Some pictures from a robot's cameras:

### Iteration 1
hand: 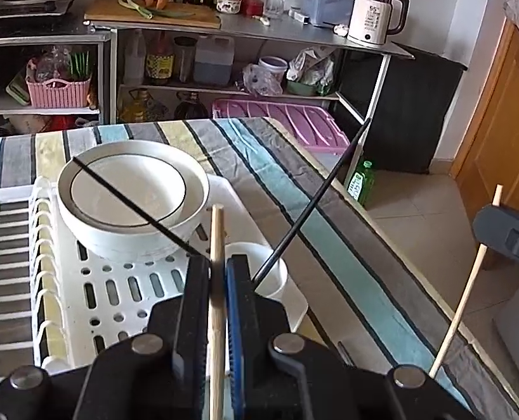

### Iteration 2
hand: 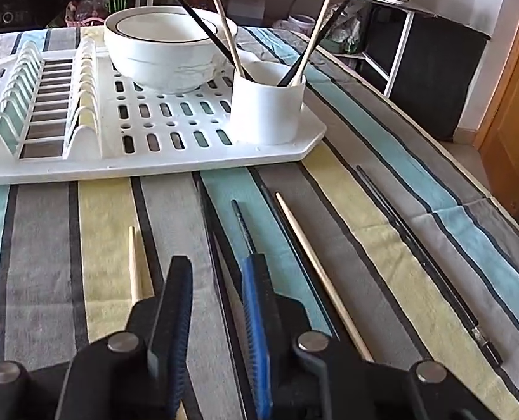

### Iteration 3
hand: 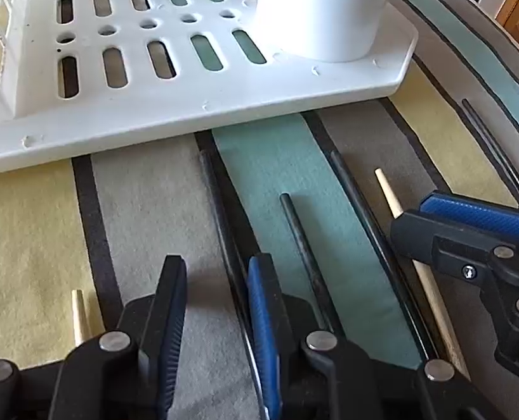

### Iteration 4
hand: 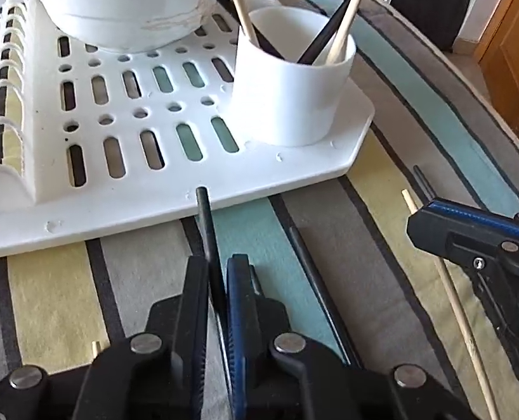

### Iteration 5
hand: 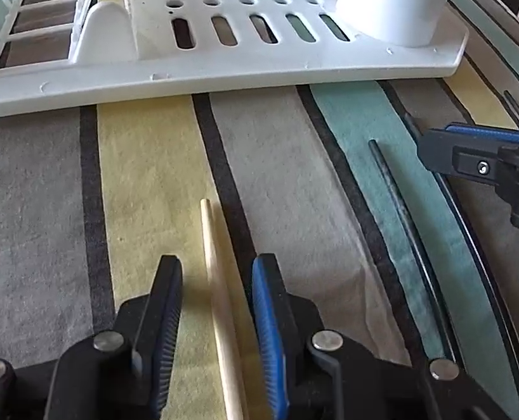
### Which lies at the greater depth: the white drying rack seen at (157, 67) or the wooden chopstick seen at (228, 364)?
the white drying rack

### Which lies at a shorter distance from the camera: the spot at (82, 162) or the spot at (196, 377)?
the spot at (196, 377)

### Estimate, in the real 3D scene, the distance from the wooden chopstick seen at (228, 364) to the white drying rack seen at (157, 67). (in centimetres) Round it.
13 centimeters

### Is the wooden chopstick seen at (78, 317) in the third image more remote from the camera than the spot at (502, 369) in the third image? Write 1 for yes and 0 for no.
0

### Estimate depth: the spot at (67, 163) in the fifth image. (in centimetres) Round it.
14 centimeters

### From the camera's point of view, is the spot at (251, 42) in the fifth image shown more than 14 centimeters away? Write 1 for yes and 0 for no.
1

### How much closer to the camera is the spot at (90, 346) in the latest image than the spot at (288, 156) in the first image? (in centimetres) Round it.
55 centimeters

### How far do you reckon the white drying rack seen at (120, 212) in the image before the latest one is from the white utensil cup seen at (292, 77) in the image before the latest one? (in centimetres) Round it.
11 centimeters

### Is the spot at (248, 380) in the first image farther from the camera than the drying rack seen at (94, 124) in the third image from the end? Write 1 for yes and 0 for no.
0

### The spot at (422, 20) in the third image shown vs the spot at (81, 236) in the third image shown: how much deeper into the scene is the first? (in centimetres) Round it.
13 centimeters

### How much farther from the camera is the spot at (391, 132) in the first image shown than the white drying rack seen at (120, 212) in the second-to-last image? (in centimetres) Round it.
173 centimeters

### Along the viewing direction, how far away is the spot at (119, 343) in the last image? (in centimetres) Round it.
8 centimeters

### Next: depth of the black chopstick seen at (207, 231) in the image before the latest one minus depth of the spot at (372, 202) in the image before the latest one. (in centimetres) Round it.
-10 centimeters

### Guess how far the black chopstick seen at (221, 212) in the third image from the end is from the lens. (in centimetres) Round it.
14 centimeters

